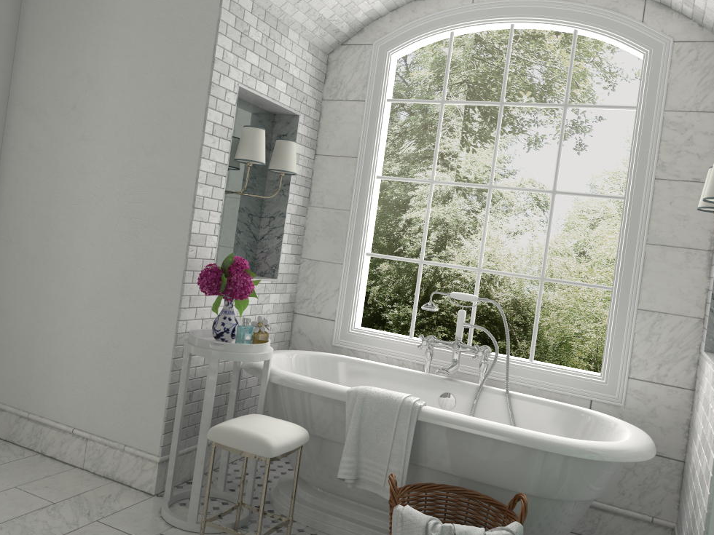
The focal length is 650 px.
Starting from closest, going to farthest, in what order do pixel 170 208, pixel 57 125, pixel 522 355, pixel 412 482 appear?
pixel 412 482, pixel 170 208, pixel 57 125, pixel 522 355

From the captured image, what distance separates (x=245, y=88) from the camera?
3627mm

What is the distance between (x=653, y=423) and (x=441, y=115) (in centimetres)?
219

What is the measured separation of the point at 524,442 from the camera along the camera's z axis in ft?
9.07

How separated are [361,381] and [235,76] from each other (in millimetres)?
1932

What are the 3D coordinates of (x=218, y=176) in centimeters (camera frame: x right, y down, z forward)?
(-76, -50, 353)

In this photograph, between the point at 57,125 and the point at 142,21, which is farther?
the point at 57,125

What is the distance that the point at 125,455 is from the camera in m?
3.53

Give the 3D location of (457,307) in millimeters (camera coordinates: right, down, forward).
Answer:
(1429, 570, 9256)

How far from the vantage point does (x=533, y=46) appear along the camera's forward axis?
889 cm

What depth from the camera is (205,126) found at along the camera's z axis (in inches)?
133

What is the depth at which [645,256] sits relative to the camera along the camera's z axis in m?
3.60

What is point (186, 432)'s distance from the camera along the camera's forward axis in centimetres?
360

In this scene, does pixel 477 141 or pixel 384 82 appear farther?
pixel 477 141

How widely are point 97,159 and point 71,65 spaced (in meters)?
0.63

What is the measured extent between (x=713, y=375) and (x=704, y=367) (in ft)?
1.41

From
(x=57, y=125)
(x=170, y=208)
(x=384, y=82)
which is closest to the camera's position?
(x=170, y=208)

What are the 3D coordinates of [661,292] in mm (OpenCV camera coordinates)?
(1672, 135, 3563)

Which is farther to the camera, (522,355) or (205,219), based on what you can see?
(522,355)

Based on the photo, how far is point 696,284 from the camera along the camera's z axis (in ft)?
11.5

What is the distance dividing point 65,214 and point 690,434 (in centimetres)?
366

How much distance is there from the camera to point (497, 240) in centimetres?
904

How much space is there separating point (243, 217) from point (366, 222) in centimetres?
81
